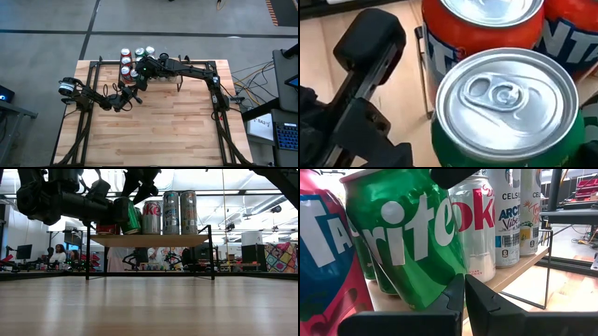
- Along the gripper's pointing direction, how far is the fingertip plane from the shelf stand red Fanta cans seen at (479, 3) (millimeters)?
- Roughly 40 mm ahead of the tips.
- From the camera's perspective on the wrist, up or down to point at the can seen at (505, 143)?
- It's up.
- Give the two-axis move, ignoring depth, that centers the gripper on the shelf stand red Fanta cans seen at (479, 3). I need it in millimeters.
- The move is 10 mm to the left and 58 mm up.
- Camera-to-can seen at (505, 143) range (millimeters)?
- Looks like 91 mm.
